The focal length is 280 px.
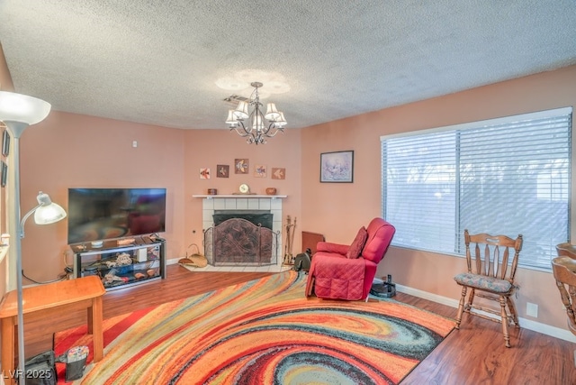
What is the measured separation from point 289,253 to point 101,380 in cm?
342

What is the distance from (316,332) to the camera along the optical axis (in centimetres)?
261

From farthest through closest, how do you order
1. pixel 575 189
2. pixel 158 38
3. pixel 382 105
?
pixel 382 105 → pixel 575 189 → pixel 158 38

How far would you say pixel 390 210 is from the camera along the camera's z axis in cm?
392

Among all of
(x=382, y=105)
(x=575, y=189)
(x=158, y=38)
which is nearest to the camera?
(x=158, y=38)

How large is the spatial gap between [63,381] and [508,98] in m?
4.54

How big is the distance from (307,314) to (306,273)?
4.73 feet

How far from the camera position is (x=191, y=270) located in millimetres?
4645

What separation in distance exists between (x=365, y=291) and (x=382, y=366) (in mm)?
1118

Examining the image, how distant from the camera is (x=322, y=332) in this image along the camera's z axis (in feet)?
8.57

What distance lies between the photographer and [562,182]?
2592 millimetres

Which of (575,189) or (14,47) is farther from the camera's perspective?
(575,189)

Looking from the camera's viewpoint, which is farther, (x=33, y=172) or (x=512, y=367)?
(x=33, y=172)

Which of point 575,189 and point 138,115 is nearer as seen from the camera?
point 575,189

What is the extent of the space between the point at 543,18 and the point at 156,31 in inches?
101

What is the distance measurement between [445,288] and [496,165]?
1.52 metres

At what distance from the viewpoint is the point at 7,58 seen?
2.29 metres

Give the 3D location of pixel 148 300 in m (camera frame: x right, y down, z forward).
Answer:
(-1.69, 1.32, 3.41)

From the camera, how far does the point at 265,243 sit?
496cm

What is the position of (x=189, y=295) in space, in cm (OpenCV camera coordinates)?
(-126, 131, 357)

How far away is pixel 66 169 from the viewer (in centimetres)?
394

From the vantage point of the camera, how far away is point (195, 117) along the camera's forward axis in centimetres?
424

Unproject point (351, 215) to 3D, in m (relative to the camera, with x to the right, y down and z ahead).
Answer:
(0.99, 0.35, 4.35)
